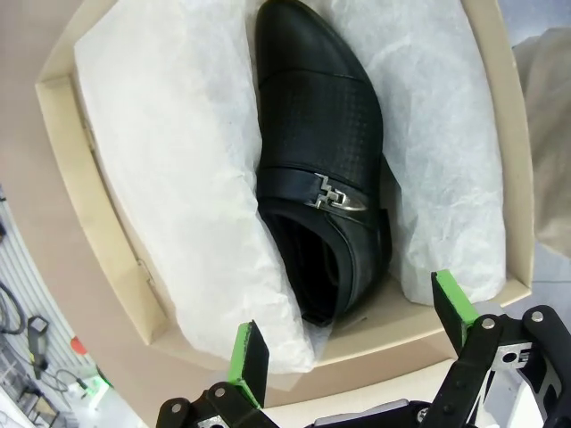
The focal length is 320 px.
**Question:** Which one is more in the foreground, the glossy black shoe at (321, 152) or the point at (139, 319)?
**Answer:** the glossy black shoe at (321, 152)

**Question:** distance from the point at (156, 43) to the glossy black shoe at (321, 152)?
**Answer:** 14.2 cm

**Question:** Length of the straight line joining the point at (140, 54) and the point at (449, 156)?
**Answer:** 23.9 cm

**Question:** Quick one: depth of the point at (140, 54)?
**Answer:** 20.2 cm

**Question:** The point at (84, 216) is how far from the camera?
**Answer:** 30.0 cm

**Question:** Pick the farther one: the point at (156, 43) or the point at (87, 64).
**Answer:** the point at (87, 64)

